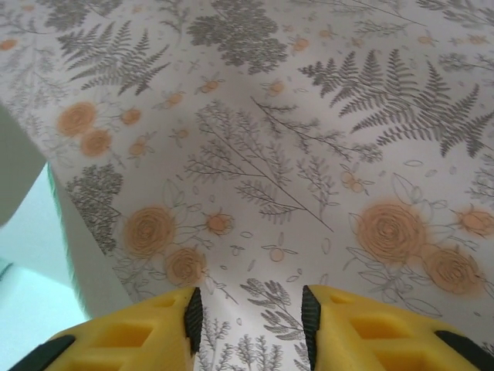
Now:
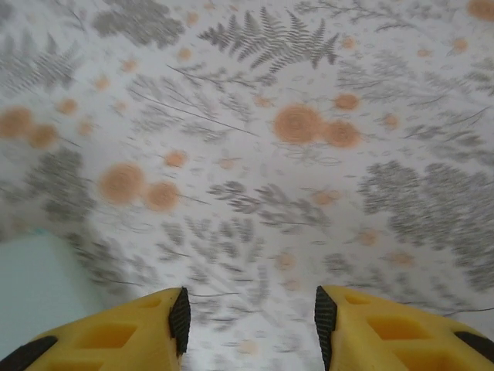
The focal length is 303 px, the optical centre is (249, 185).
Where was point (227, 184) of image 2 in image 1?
[269, 284]
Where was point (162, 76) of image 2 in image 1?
[241, 110]
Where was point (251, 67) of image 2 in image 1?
[353, 129]
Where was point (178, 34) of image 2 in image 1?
[277, 61]
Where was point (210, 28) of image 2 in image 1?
[318, 63]
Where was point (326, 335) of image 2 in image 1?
on the gripper
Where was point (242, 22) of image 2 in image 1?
[362, 64]
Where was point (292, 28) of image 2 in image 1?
[427, 87]
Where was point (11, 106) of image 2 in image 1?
[83, 101]
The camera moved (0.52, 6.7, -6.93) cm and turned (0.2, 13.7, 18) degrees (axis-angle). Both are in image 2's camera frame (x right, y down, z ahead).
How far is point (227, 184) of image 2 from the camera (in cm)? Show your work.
Match in image 1: (269, 284)
Lens distortion: small
Corrected for the turn = (269, 284) rotated by (-0.2, -13.7, -18) degrees = (227, 286)
Parallax in y = 286 - 184 = 102 px
Pixels from centre = 286 - 185 = 101 px
Depth = (focal length * move down - pixels from centre * move ahead) / parallax = (303 * 6.7 - 101 * (-6.93)) / 102 = (2030.1 - (-699.93)) / 102 = 2730.03 / 102 = 26.8 cm
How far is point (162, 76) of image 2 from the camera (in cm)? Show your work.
Match in image 1: (241, 110)
Lens distortion: small
Corrected for the turn = (241, 110) rotated by (-0.2, -13.7, -18) degrees = (144, 126)
Parallax in y = 126 - 76 = 50 px
Pixels from centre = 126 - 185 = -59 px
Depth = (focal length * move down - pixels from centre * move ahead) / parallax = (303 * 6.7 - (-59) * (-6.93)) / 50 = (2030.1 - 408.87) / 50 = 1621.23 / 50 = 32.4 cm
